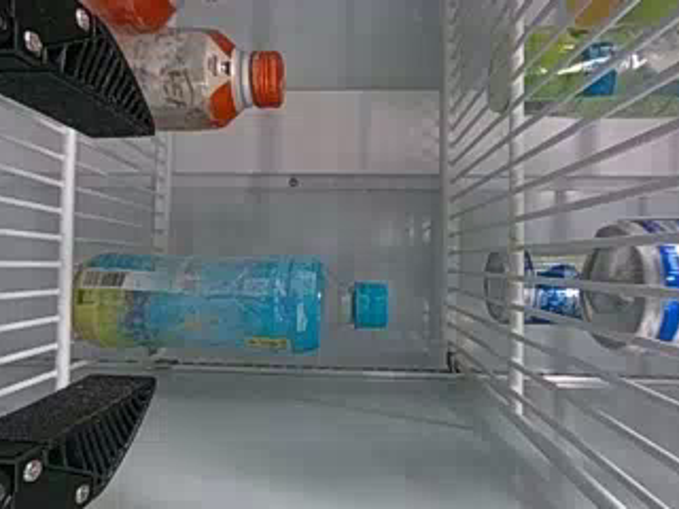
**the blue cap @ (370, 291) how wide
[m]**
Roughly 0.02 m.

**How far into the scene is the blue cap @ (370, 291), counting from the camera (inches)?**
Roughly 12 in.

